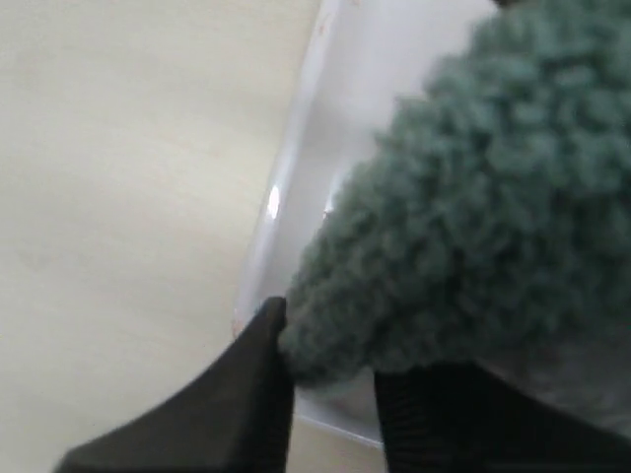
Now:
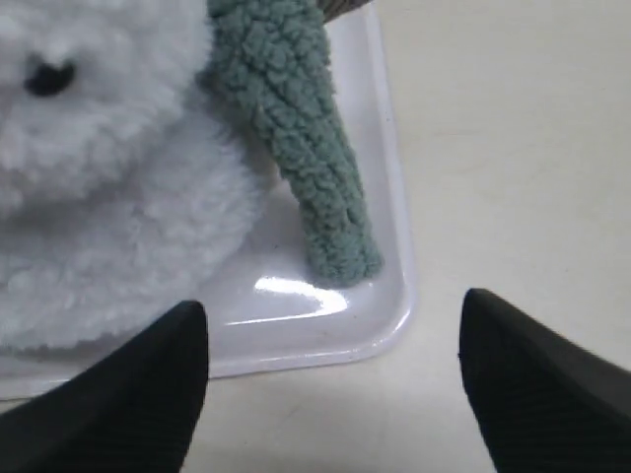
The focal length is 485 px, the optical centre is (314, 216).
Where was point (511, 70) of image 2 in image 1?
out of view
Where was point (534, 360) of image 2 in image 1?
on the gripper
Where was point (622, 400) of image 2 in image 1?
on the gripper
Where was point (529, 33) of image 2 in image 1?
out of view
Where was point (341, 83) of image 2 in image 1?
out of view
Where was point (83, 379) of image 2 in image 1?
on the gripper
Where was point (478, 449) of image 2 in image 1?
out of view
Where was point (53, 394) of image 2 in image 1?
on the gripper
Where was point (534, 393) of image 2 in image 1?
on the gripper
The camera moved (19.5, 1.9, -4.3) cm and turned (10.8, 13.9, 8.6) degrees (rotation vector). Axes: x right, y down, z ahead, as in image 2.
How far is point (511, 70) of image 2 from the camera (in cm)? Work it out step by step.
Same point in image 1: out of view, so can't triangulate
Depth by eye ≈ 26.1 cm
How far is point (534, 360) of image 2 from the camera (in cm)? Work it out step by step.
Same point in image 1: it moves with the camera, so can't triangulate
Depth by eye ≈ 8.3 cm
